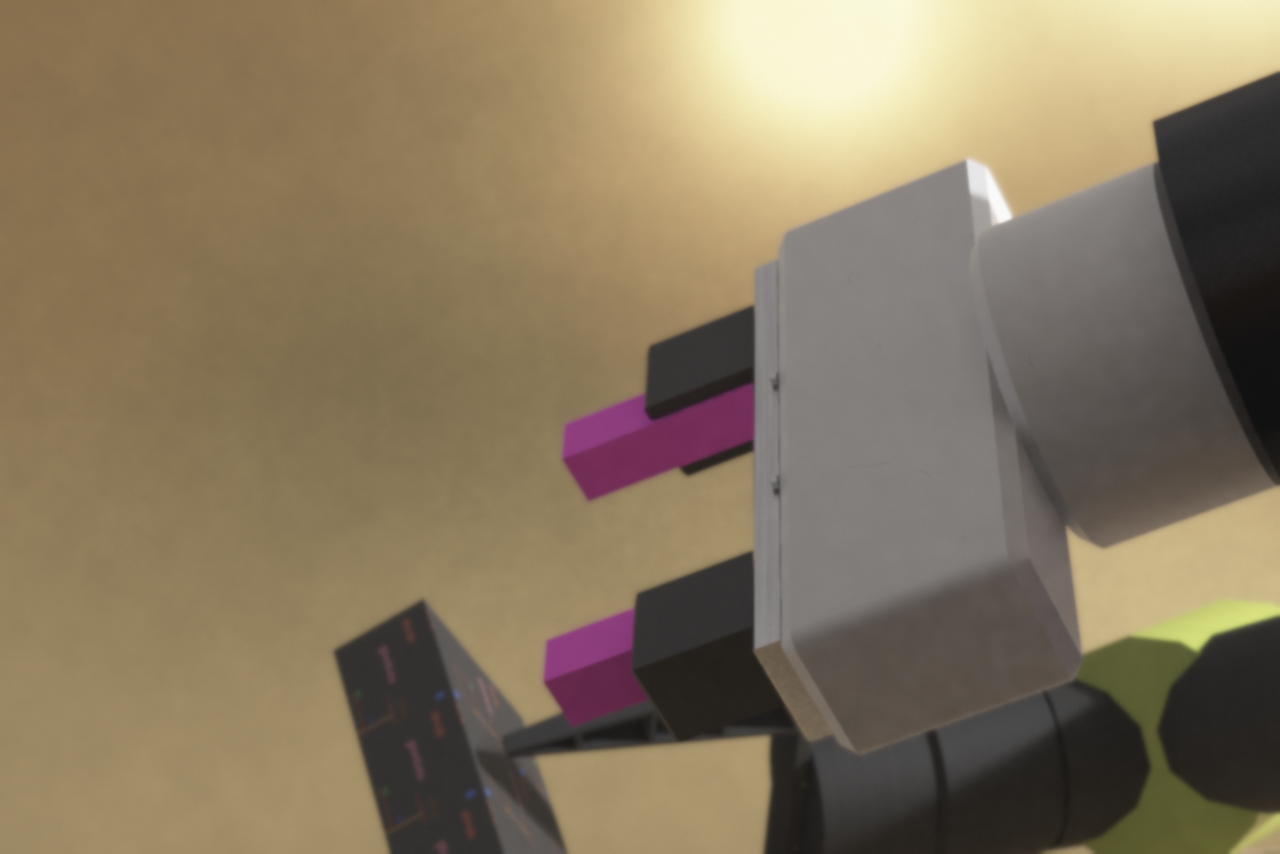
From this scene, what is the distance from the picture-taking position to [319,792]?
4012 mm

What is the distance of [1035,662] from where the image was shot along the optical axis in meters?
0.560

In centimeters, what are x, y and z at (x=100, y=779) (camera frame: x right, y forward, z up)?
(-66.5, 399.3, -43.4)

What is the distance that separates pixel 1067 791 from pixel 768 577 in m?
0.683

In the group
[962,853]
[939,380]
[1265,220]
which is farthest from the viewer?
[962,853]

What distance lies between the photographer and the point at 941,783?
1.228 metres

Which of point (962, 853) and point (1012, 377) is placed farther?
point (962, 853)

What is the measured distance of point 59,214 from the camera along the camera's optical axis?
391.7 cm

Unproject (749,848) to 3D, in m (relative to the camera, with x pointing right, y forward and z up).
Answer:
(0.137, 4.055, -0.528)

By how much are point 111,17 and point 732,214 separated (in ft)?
2.584

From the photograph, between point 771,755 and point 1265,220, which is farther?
point 771,755

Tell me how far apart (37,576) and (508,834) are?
113.00 inches

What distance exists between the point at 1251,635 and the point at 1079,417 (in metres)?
0.641

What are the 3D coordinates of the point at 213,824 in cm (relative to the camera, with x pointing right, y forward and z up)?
(-52.8, 400.8, -49.2)

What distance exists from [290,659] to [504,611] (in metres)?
0.270

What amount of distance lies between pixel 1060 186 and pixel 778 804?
2.815 m

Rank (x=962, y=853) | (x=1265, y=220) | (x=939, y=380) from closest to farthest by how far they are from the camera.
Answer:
(x=1265, y=220), (x=939, y=380), (x=962, y=853)

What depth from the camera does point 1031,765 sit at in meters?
1.235

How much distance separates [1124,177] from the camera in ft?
1.950

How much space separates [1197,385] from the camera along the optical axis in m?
0.571

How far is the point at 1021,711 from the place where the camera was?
124.2cm

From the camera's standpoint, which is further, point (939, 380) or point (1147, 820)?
point (1147, 820)

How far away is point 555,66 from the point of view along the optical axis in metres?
3.937
